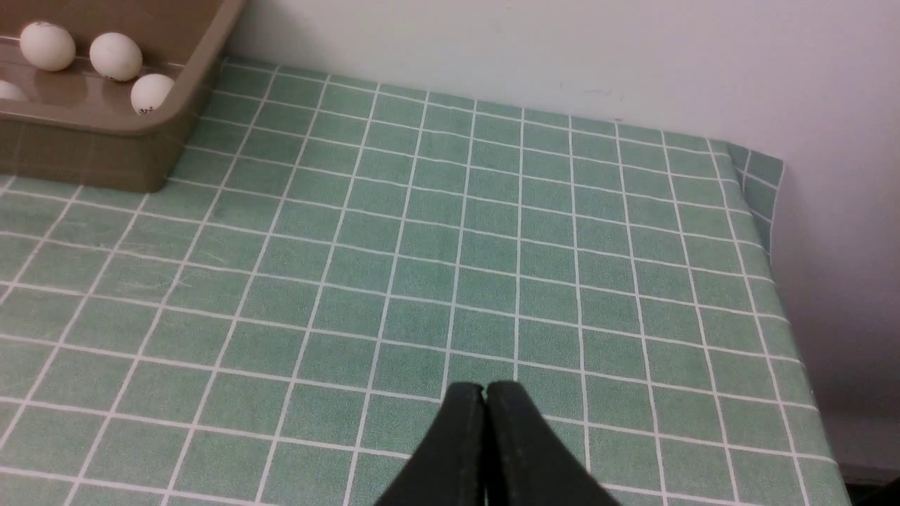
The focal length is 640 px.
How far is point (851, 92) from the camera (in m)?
0.613
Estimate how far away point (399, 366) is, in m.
0.426
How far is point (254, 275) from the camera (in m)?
0.454
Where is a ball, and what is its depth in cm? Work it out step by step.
Position in the image: (117, 60)
Edge pixels: (107, 77), (124, 35)
Apparent size = √((124 − 107)² + (77 − 35)²) = 45 px
True size ≈ 3.9 cm
Distance = focal length × true size ÷ apparent size = 640 × 3.9 ÷ 45 = 55.5 cm
